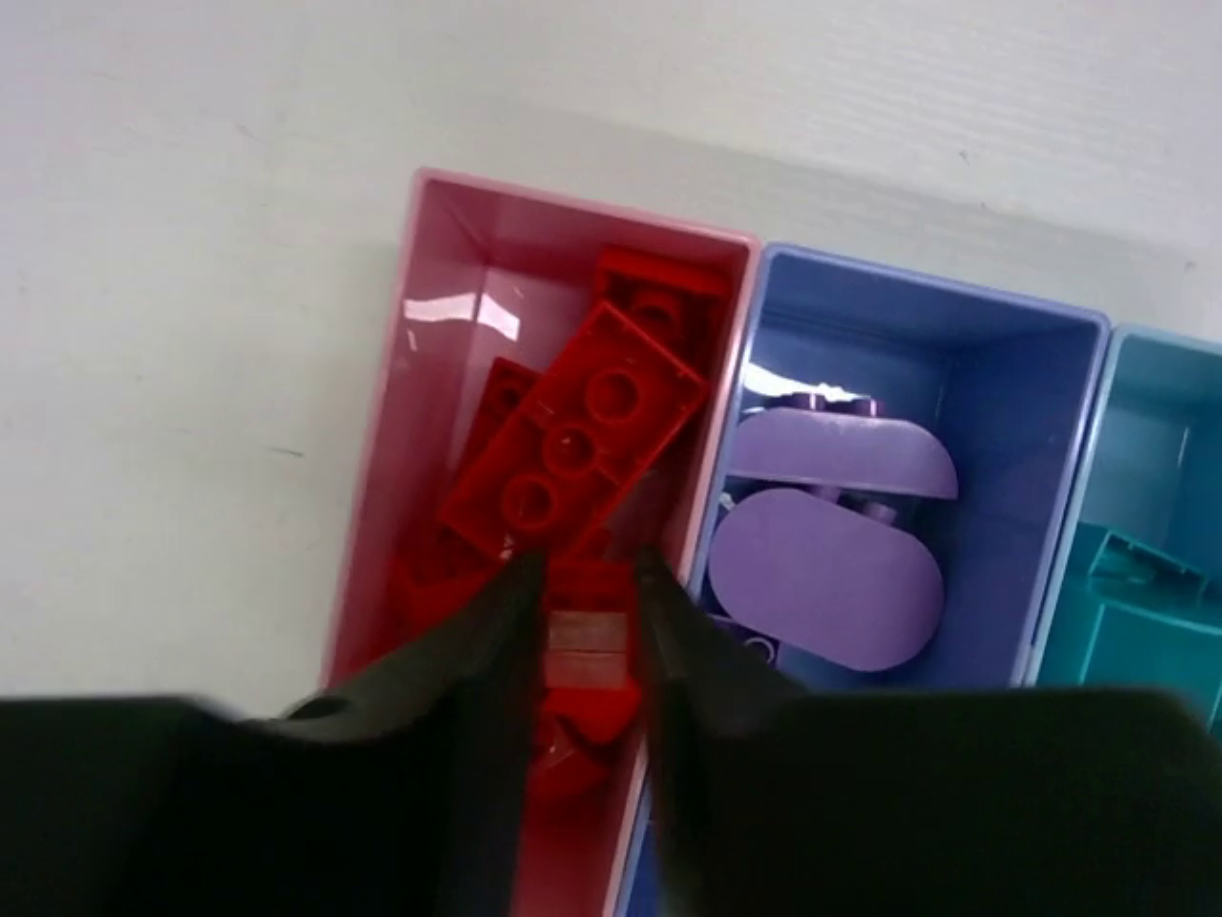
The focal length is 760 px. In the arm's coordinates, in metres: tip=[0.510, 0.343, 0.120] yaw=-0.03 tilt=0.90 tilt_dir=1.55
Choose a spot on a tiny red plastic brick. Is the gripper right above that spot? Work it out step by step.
Tiny red plastic brick: at (589, 640)
Where the gripper would land: (595, 547)
Error right in the picture ≈ 0.000 m
Error up in the picture ≈ -0.019 m
Picture right, in the arm's axes = (cos(yaw), sin(yaw)) = (cos(-0.03), sin(-0.03)) = (1.000, -0.030)
Picture up, in the arm's axes = (-sin(yaw), cos(yaw)) = (0.030, 1.000)
Move = error right × picture right + error up × picture up = 0.000 × (1.000, -0.030) + (-0.019) × (0.030, 1.000) = (-0.001, -0.019) m
Goal = tip + move = (0.510, 0.343) + (-0.001, -0.019) = (0.509, 0.324) m
Length of the move = √((-0.001)² + (-0.019)²) = 0.019 m
Lined up (within 0.02 m)? 0.019 < 0.02, so yes
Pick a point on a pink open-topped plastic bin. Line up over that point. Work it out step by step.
Pink open-topped plastic bin: at (424, 363)
Where the gripper would land: (595, 547)
Error right in the picture ≈ -0.040 m
Error up in the picture ≈ 0.045 m
Picture right, in the arm's axes = (cos(yaw), sin(yaw)) = (cos(-0.03), sin(-0.03)) = (1.000, -0.030)
Picture up, in the arm's axes = (-sin(yaw), cos(yaw)) = (0.030, 1.000)
Move = error right × picture right + error up × picture up = -0.040 × (1.000, -0.030) + 0.045 × (0.030, 1.000) = (-0.039, 0.046) m
Goal = tip + move = (0.510, 0.343) + (-0.039, 0.046) = (0.471, 0.389) m
Length of the move = √((-0.039)² + 0.046²) = 0.060 m
Lined up before the move (within 0.02 m)? 0.060 ≥ 0.02, so no
